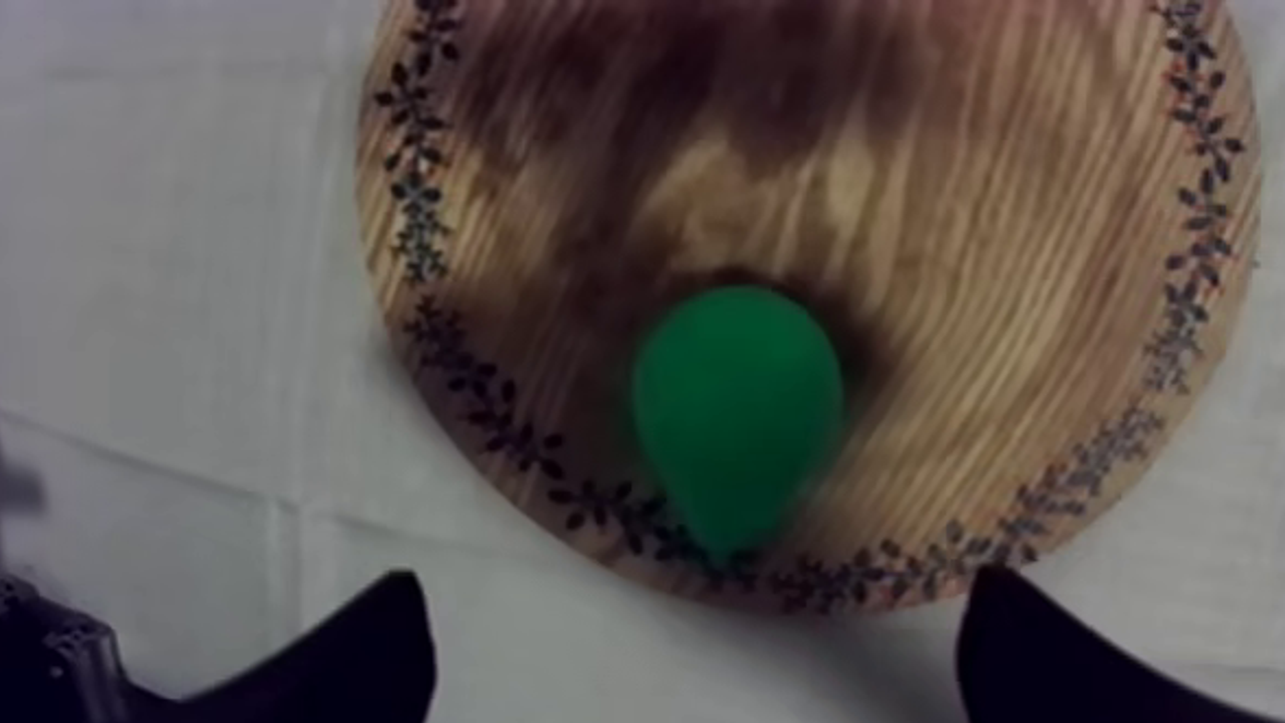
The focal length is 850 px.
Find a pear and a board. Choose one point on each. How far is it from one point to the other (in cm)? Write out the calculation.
Pear: pixel (737, 411), depth ~ 23.1 cm
Board: pixel (980, 239), depth ~ 26.0 cm
Offset in the image plane ~ 9.6 cm
Depth offset = 26.0 - 23.1 = 2.9 cm
Distance = sqrt(offset in the image plane**2 + depth offset**2) = sqrt(9.6**2 + 2.9**2) = 10.0 cm
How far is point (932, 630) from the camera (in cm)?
29.6
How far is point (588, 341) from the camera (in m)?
0.276
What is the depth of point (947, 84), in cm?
25.0
